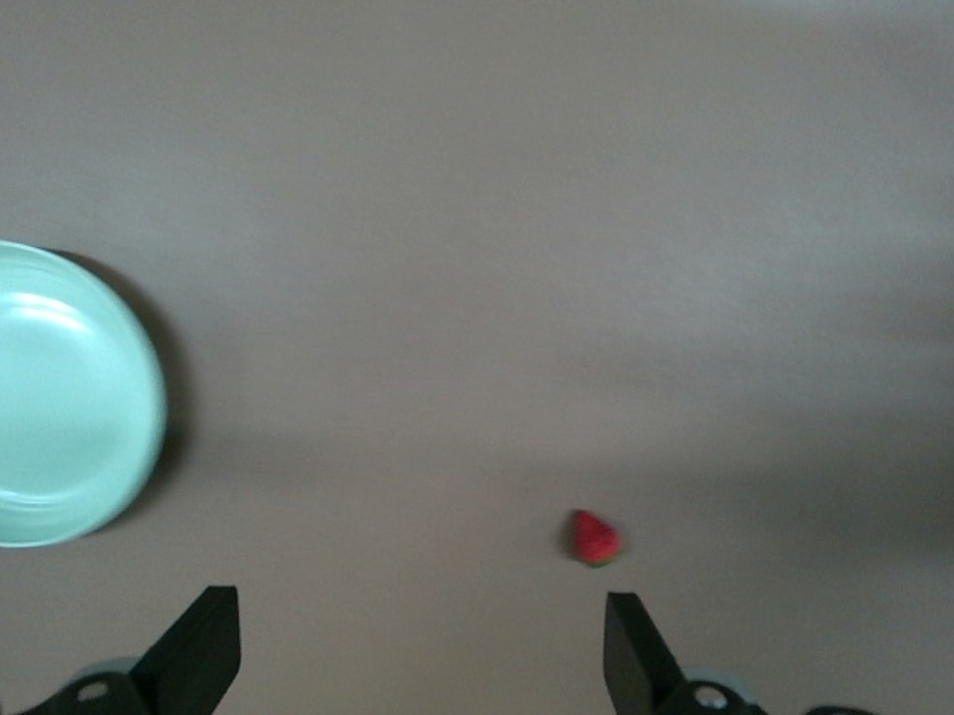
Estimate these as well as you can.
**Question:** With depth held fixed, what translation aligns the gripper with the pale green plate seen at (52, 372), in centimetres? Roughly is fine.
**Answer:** left: 27 cm, up: 5 cm

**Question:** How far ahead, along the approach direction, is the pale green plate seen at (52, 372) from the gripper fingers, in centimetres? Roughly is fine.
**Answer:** approx. 25 cm

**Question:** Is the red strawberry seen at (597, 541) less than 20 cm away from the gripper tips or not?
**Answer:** no

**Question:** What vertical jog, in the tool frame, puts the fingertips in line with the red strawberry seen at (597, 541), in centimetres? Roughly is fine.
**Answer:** down: 6 cm

